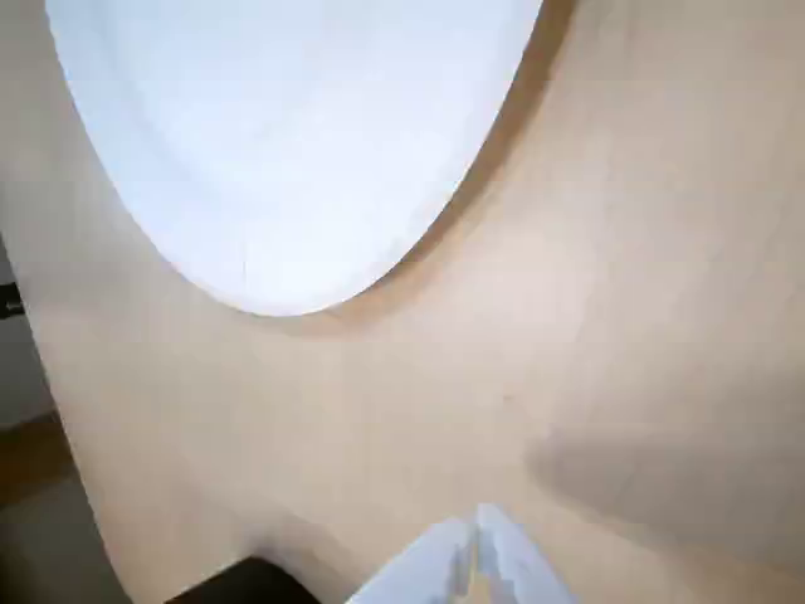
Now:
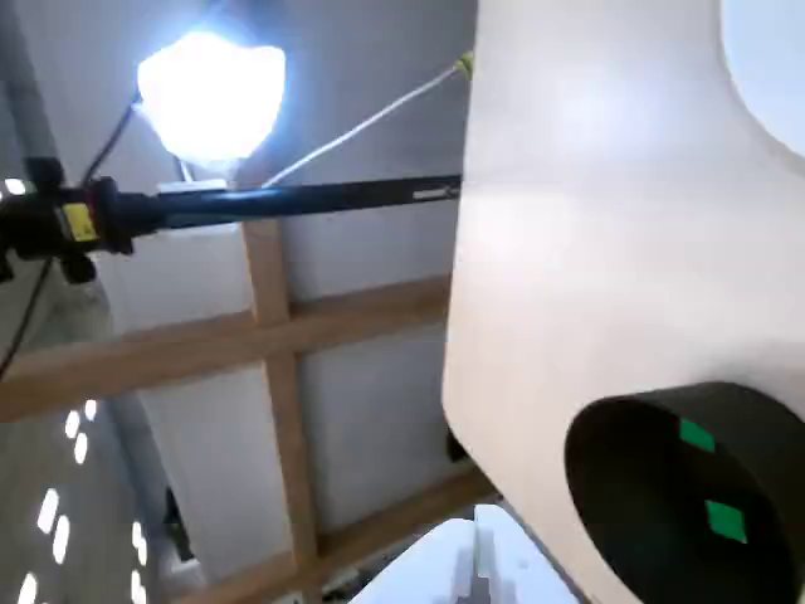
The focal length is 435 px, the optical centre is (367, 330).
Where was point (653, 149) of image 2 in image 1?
[143, 262]
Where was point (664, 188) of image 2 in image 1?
[168, 307]
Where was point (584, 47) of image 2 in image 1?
[55, 142]
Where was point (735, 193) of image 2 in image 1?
[215, 313]
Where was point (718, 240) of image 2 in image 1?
[226, 367]
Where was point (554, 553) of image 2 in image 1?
out of view
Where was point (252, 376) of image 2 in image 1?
out of view
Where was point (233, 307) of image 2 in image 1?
out of view
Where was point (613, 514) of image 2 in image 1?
out of view
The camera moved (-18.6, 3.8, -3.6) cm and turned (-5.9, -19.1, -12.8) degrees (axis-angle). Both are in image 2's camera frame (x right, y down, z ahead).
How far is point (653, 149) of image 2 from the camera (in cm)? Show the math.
Match in image 1: (143, 262)
Lens distortion: small
Without the rotation = (143, 262) rotated by (5.9, 19.1, 12.8) degrees = (324, 195)
Parallax in x = 324 - 653 = -329 px
Pixels from centre = 324 - 367 = -43 px
Depth = (focal length * move right - pixels from centre * move ahead) / parallax = (435 * (-18.6) - (-43) * (-3.6)) / (-329) = (-8091 - 154.8) / (-329) = -8245.8 / (-329) = 25.1 cm
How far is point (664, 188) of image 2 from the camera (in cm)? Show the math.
Match in image 1: (168, 307)
Lens distortion: small
Without the rotation = (168, 307) rotated by (5.9, 19.1, 12.8) degrees = (337, 240)
Parallax in x = 337 - 664 = -327 px
Pixels from centre = 337 - 367 = -30 px
Depth = (focal length * move right - pixels from centre * move ahead) / parallax = (435 * (-18.6) - (-30) * (-3.6)) / (-327) = (-8091 - 108) / (-327) = -8199 / (-327) = 25.1 cm
